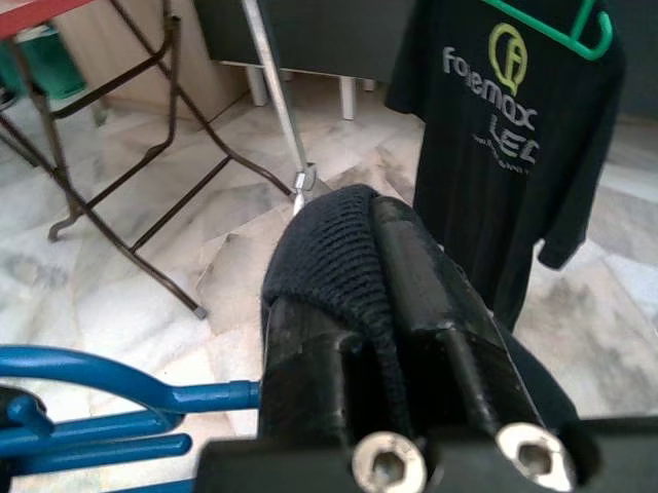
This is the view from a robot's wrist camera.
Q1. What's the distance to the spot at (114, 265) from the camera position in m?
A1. 1.15m

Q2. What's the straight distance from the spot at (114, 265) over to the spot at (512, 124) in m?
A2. 1.07m

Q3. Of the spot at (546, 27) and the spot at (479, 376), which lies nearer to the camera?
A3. the spot at (479, 376)

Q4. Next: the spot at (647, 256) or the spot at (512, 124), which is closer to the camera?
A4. the spot at (512, 124)

